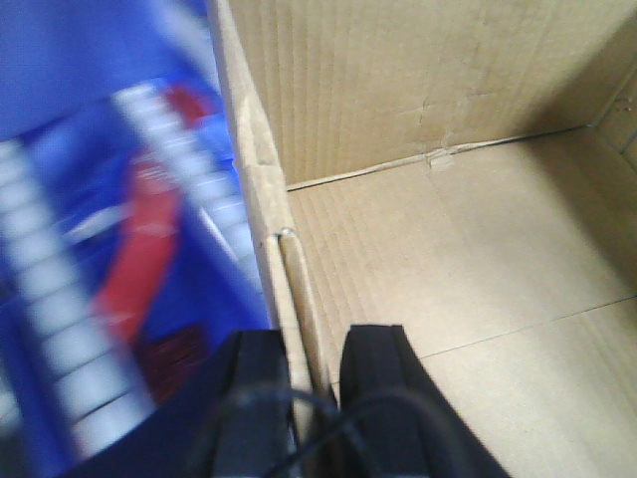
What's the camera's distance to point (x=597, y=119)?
It's 399 millimeters away.
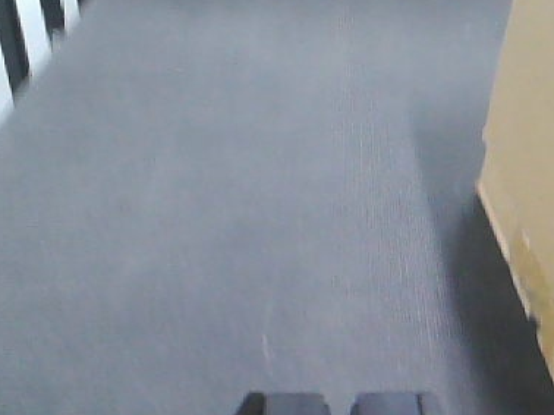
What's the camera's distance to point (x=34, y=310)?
It's 435 millimeters away.
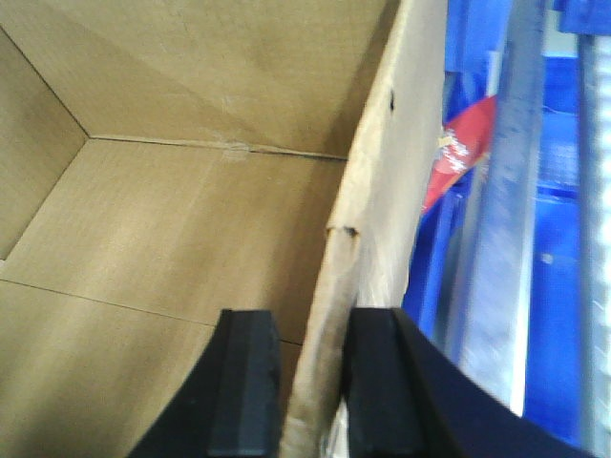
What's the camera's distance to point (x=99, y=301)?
It's 327 millimeters away.
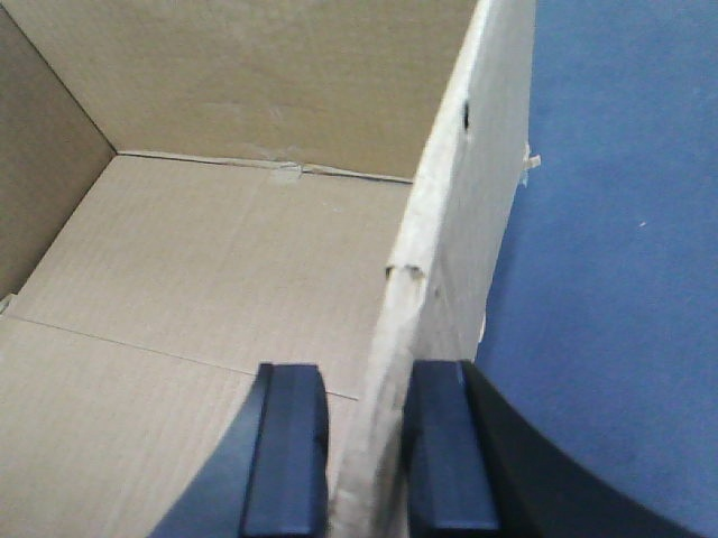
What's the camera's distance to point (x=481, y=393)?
It's 93 millimeters away.
